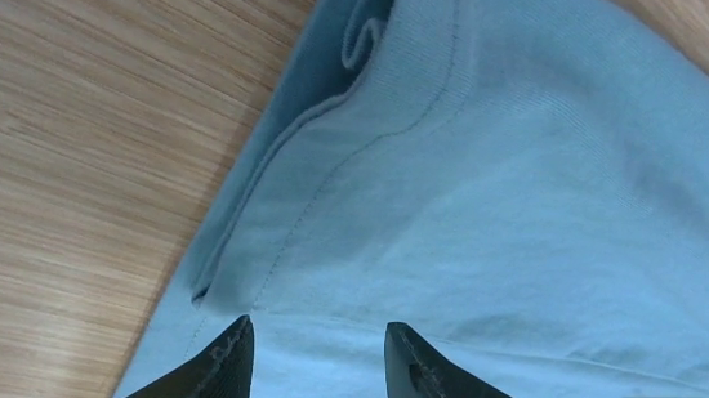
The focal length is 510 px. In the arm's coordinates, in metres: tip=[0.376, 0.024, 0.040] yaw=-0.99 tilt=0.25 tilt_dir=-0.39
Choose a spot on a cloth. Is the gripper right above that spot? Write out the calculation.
Cloth: at (482, 161)
Spot straight below the gripper: (309, 278)
Offset right in the picture: about 0.050 m
Offset up in the picture: about 0.039 m
Picture right, in the arm's axes = (cos(yaw), sin(yaw)) = (cos(-0.99), sin(-0.99)) = (0.549, -0.836)
Picture up, in the arm's axes = (-sin(yaw), cos(yaw)) = (0.836, 0.549)
Move = offset right * picture right + offset up * picture up = 0.050 * (0.549, -0.836) + 0.039 * (0.836, 0.549) = (0.060, -0.020) m
Target = tip + move = (0.376, 0.024) + (0.060, -0.020) = (0.436, 0.004) m
Distance to move = sqrt(0.060^2 + (-0.020)^2) = 0.063 m
Lined up (within 0.02 m)? 0.063 >= 0.02, so no
